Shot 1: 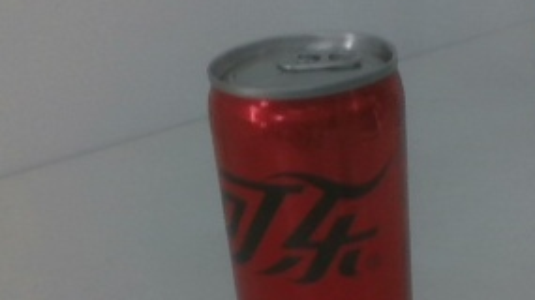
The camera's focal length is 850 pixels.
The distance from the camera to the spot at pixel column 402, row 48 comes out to 27 in.
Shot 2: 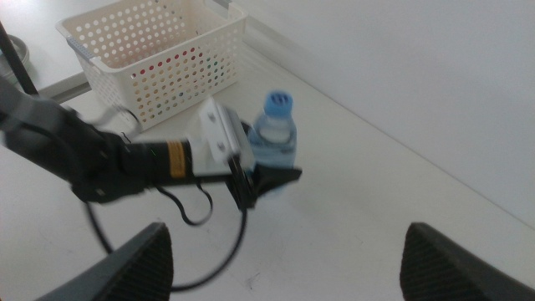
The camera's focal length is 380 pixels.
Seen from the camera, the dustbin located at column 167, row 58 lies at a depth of 23 in.
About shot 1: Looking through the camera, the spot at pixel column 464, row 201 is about 19 in away.
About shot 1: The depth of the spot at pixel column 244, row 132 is 9 in.
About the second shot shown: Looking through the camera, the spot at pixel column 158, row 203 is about 22 in away.
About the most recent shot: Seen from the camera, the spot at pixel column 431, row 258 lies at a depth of 4 in.
